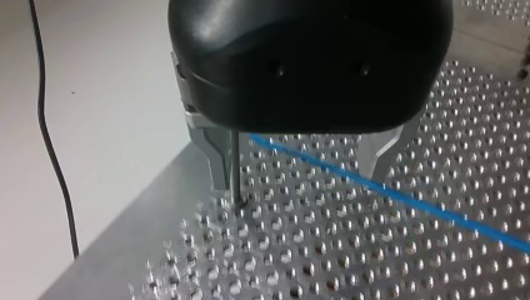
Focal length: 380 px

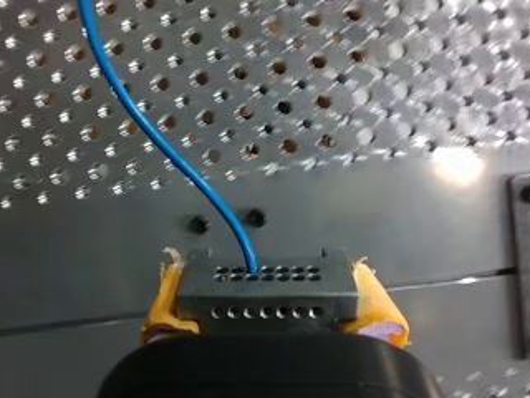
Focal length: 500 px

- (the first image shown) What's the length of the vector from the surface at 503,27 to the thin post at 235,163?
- 16.9 inches
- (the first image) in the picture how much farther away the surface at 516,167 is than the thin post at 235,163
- Something like 3.2 inches.
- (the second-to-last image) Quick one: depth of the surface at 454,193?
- 13.3 inches.
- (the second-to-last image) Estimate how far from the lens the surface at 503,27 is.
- Around 19.4 inches.
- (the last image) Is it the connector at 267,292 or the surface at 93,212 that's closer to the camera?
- The connector at 267,292, by the look of it.
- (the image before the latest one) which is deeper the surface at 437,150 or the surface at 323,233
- The more distant is the surface at 437,150.
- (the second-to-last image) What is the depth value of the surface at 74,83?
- That's 16.3 inches.
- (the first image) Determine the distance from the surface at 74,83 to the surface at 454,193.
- Around 15.7 inches.
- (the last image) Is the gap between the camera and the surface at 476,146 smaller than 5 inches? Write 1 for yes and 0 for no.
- 0
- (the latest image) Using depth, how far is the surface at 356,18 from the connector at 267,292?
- Around 7.3 inches.
